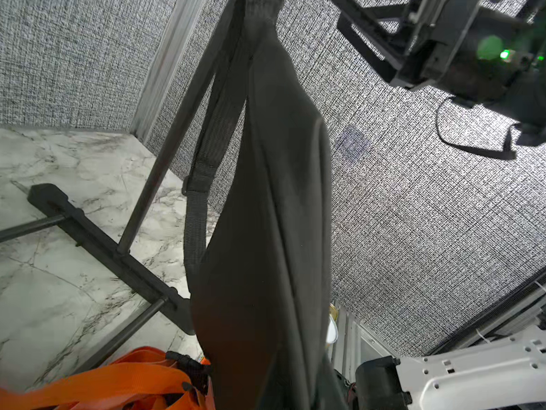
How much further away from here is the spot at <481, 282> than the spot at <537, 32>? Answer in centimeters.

~35.9 centimetres

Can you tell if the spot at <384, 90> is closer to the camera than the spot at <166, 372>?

no

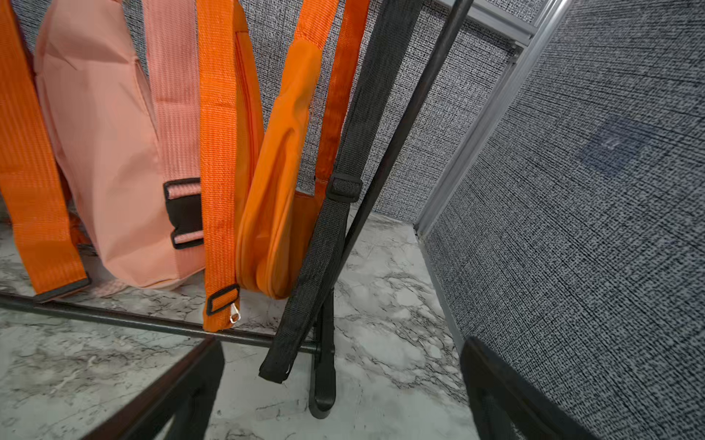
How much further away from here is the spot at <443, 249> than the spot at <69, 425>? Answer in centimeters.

~43.9 centimetres

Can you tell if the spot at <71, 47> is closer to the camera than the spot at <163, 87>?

no

